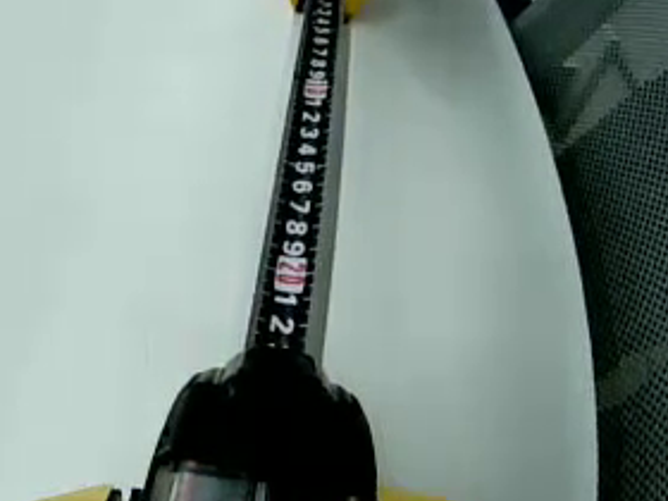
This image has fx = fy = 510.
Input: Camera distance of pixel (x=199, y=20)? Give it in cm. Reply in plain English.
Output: It's about 27.0 cm away.
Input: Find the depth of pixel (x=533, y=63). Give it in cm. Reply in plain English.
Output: 31.8 cm from the camera.
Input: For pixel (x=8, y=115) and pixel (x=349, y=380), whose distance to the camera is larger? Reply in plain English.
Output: The farther one is pixel (x=8, y=115).
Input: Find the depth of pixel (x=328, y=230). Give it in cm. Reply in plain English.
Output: Approximately 20.5 cm.
